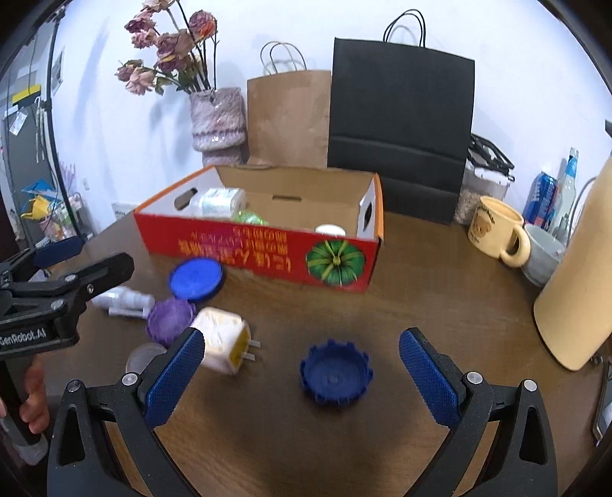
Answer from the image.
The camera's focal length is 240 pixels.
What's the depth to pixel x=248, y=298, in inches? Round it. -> 9 inches
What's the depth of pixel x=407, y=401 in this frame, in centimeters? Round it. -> 15 centimeters
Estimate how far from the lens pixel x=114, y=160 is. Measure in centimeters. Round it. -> 75 centimeters
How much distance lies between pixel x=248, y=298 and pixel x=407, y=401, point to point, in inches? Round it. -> 7 inches
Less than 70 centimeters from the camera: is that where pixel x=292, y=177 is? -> yes
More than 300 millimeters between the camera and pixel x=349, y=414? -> no
